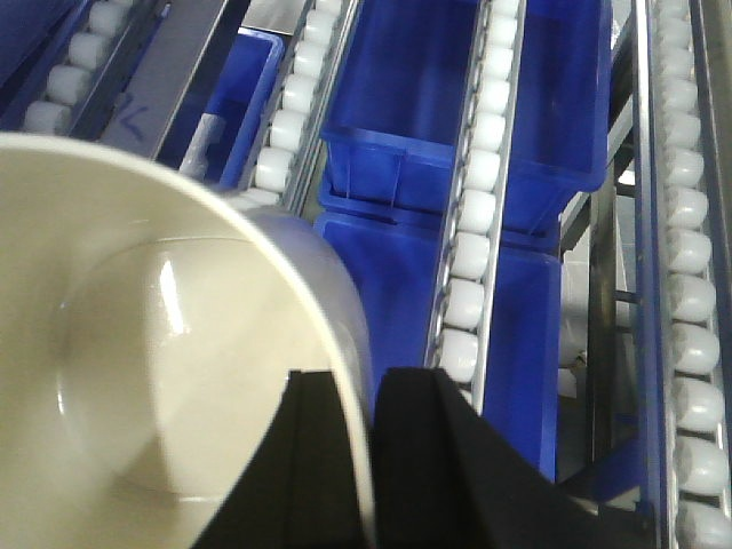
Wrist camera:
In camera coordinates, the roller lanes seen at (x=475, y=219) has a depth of three hundred ninety-six millimetres.
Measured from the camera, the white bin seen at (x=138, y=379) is one hundred sixty-eight millimetres away.
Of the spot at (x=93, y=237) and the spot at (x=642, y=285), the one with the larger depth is the spot at (x=642, y=285).
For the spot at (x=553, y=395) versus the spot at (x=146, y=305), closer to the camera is the spot at (x=146, y=305).
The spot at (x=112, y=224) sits one hundred fifty millimetres from the camera.
